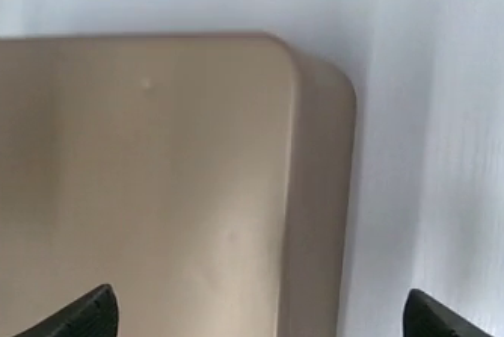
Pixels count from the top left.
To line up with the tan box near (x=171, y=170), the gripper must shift left.
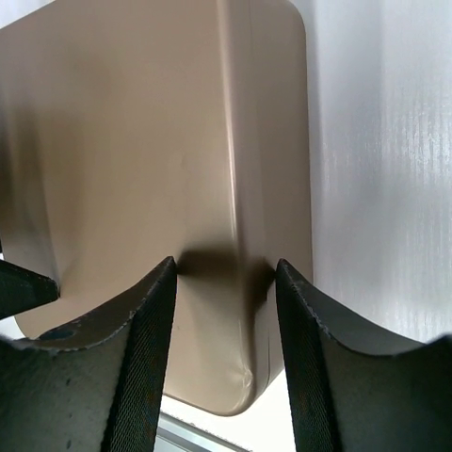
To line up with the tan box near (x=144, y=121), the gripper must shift left.
